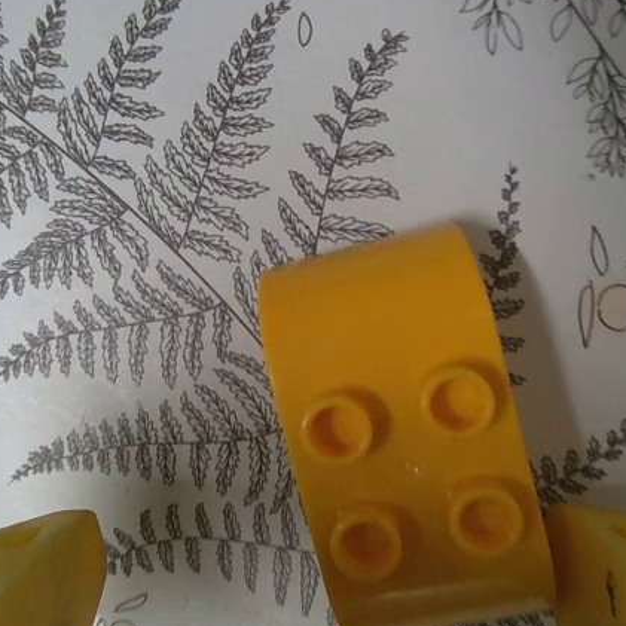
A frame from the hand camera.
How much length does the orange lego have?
around 58 millimetres
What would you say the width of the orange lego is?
around 31 millimetres
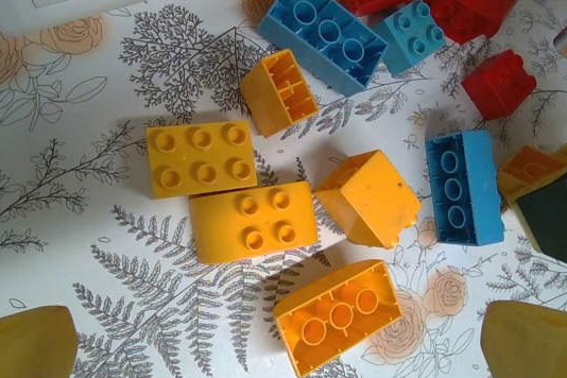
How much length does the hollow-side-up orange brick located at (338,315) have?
around 62 millimetres
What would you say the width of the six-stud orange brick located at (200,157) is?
around 31 millimetres
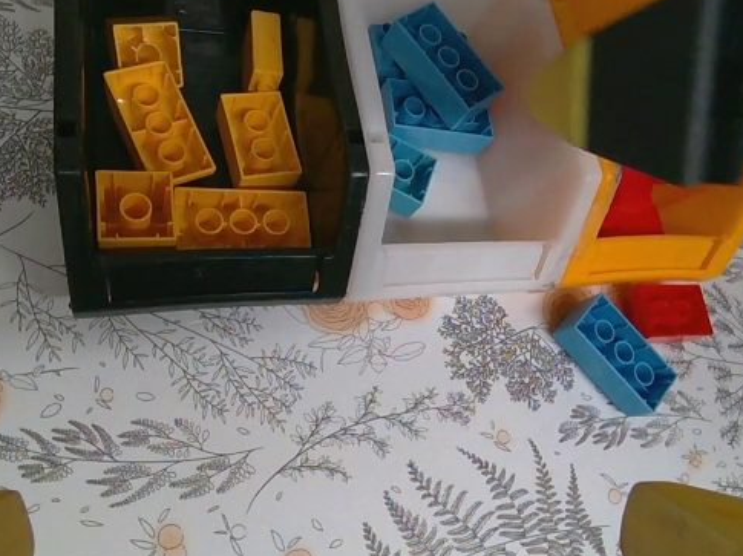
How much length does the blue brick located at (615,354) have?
around 69 millimetres
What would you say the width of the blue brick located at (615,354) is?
around 38 millimetres
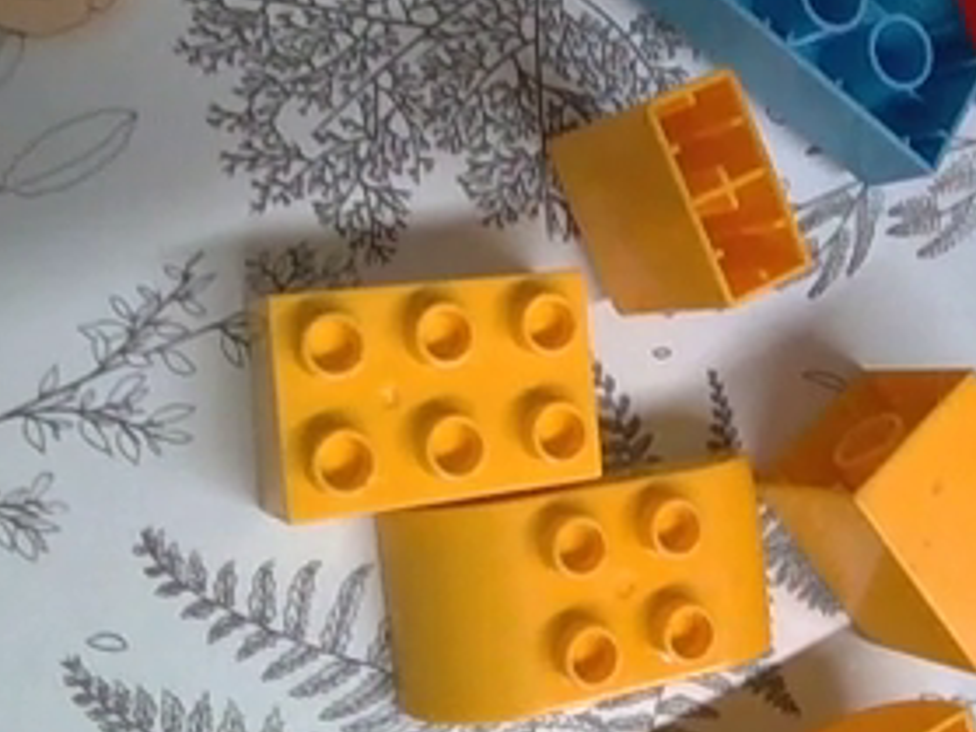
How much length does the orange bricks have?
around 60 millimetres
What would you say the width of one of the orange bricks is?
around 31 millimetres
